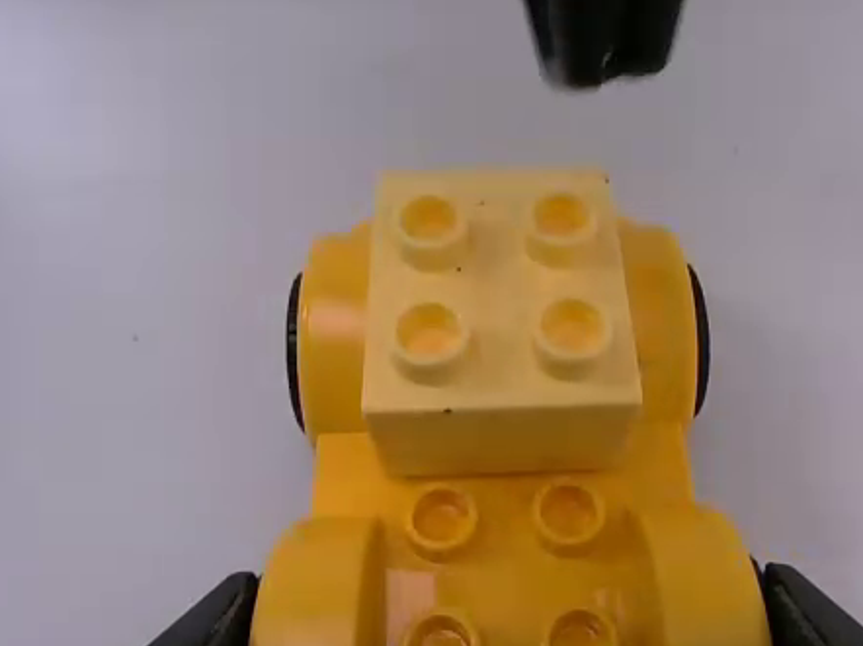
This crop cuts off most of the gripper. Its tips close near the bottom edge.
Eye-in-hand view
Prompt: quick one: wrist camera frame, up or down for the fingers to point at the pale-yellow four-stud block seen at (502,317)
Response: up

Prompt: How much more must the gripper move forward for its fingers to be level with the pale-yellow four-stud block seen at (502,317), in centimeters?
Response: 0.9

